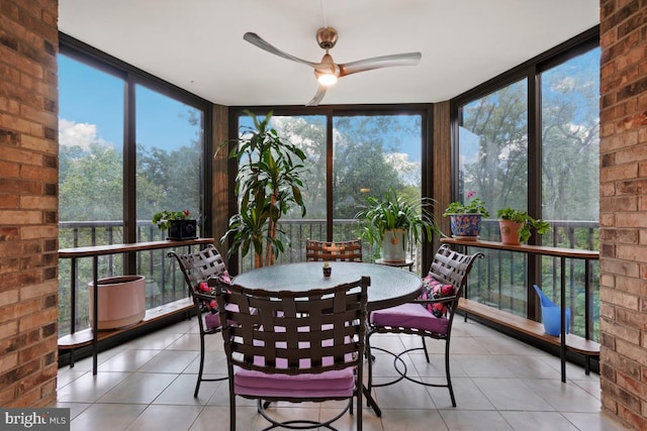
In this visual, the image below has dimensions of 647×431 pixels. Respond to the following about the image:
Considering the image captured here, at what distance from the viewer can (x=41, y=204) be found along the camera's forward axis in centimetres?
167

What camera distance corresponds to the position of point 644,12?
145 centimetres

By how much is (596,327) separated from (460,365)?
1159mm

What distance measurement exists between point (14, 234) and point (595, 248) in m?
3.83

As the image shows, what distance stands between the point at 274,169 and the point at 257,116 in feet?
3.43

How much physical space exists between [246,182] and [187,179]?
2.52ft

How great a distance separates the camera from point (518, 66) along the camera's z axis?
289 cm

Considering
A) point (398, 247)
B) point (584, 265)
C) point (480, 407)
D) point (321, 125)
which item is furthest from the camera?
point (321, 125)

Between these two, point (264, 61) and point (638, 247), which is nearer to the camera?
point (638, 247)

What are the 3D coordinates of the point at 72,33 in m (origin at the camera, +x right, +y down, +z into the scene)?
(-1.98, -1.44, 2.38)

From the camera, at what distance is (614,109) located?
1624mm

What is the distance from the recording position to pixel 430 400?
1898 mm

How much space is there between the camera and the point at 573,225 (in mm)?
2535

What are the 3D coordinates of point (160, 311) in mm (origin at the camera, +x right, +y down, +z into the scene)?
(-1563, 919, 2883)

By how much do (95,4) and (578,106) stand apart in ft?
12.2

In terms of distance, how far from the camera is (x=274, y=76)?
303 centimetres

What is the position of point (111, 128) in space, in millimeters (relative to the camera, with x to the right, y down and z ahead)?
(-2004, -823, 2850)

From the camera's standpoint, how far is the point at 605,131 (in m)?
1.68

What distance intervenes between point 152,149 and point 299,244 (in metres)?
2.08

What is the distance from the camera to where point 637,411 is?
1523 mm

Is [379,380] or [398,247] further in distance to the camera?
[398,247]

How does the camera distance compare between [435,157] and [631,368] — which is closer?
[631,368]

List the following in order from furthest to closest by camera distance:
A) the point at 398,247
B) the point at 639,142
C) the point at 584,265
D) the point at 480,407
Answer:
the point at 398,247 → the point at 584,265 → the point at 480,407 → the point at 639,142
